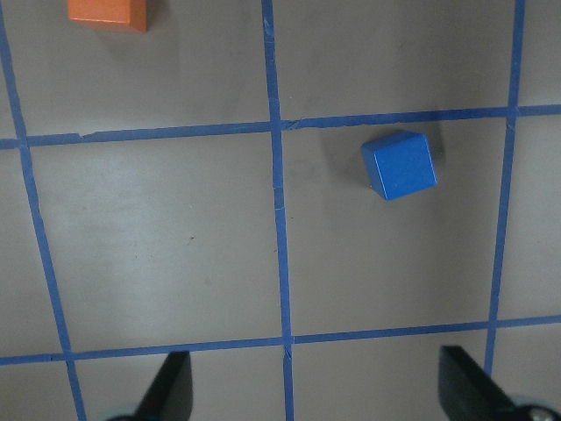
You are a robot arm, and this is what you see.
Input: Let me know the depth of the point at (453, 24). Answer in a sentence.
Output: The distance from the camera to the point at (453, 24) comes out to 38.2 cm.
Input: how far is the point at (262, 222) from the point at (88, 359) in real life
Answer in a sentence.
Output: Between the point at (88, 359) and the point at (262, 222), the distance is 25.3 cm.
Input: Give me the range from the camera to the point at (189, 74). Answer in a sentence.
Output: In this image, the depth of the point at (189, 74) is roughly 38.3 cm.
Input: If you stretched a string from the point at (31, 105) straight to the point at (99, 48), how long would it be? Answer in a sentence.
Output: The segment joining the point at (31, 105) and the point at (99, 48) has a length of 8.6 cm.
Input: What distance is the point at (278, 167) from the camera at? Answer in a sentence.
Output: The camera is separated from the point at (278, 167) by 41.0 cm.
Input: For the log: distance between the point at (278, 167) and the point at (189, 74)? Answer in a sentence.
Output: The direct distance between the point at (278, 167) and the point at (189, 74) works out to 12.2 cm.
Input: Estimate the camera's range to the point at (262, 222). Answer in a sentence.
Output: The point at (262, 222) sits 42.4 cm from the camera.
Input: For this image, determine the depth of the point at (31, 105). Answer in a sentence.
Output: The camera sees the point at (31, 105) at a depth of 38.4 cm.
